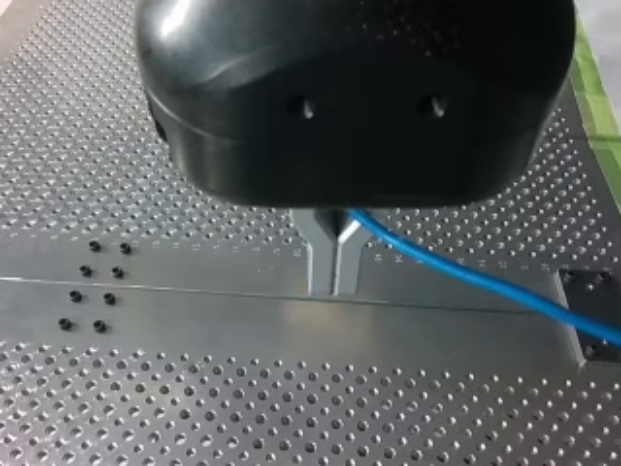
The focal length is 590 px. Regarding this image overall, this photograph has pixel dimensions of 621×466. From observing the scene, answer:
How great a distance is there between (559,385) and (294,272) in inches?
9.75

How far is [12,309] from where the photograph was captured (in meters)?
0.516

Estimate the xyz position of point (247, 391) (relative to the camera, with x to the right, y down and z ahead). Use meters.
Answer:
(-0.051, 0.129, 0.475)

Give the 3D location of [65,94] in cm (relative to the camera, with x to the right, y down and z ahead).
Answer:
(-30.7, -17.3, 73.5)

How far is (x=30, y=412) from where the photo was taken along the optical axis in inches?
17.84

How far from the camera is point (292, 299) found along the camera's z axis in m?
0.539

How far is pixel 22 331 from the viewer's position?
50.2 centimetres

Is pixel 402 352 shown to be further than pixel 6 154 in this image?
No

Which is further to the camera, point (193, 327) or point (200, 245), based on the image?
point (200, 245)

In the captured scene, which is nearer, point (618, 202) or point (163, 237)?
point (163, 237)

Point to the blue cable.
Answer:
[501, 292]

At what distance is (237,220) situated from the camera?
0.602 meters

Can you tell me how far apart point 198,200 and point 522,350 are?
346mm

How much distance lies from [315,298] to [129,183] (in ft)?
0.812

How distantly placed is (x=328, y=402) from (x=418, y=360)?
0.087 meters

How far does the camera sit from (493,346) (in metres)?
0.516

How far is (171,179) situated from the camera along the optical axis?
64.0 cm

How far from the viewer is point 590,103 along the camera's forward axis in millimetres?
763
